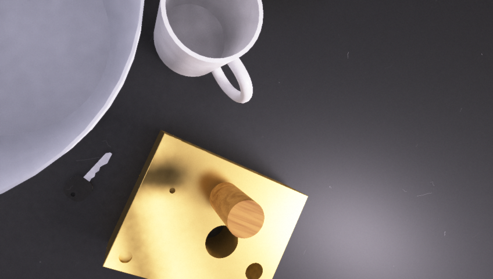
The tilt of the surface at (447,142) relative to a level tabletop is 0°.
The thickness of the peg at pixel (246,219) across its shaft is 28 millimeters.
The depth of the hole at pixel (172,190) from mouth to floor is 7 millimeters.
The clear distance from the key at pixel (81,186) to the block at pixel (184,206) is 31 millimeters.
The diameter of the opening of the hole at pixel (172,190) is 5 millimeters.
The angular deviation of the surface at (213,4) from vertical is 0°.
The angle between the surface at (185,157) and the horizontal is 0°.
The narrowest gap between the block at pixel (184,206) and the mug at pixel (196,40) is 51 millimeters.
